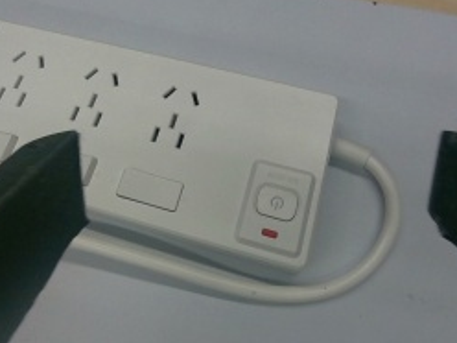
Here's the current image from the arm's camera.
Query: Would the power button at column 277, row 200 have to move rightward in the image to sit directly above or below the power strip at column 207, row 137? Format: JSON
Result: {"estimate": "no"}
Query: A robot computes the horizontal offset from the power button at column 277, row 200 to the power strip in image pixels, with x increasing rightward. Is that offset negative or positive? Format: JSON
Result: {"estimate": "negative"}
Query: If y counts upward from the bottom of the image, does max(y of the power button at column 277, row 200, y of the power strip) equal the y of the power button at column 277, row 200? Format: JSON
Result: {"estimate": "no"}
